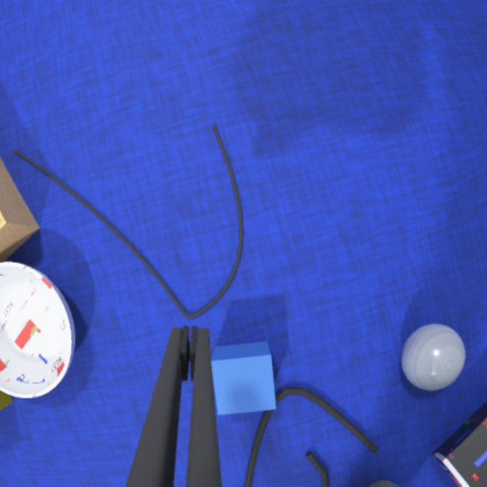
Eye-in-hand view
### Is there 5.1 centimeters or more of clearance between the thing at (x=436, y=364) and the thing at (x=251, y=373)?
Yes

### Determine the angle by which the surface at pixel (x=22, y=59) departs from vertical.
90 deg

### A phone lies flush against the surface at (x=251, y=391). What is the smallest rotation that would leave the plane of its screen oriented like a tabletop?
0 deg

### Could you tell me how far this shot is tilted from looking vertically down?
2 deg

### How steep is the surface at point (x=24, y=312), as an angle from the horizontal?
0 deg

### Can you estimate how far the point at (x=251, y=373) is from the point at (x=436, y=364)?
12.3 centimeters

